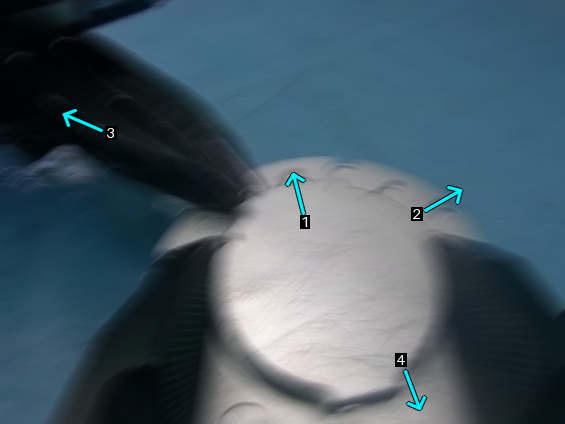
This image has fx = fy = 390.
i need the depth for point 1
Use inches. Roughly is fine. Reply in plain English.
About 5 in from the camera.
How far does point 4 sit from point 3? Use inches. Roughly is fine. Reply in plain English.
Around 4 in.
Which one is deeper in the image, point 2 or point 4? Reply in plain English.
Point 2 lies farther out.
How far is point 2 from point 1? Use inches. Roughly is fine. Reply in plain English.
Around 3 in, point to point.
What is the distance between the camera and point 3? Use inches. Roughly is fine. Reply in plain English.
Roughly 4 in.
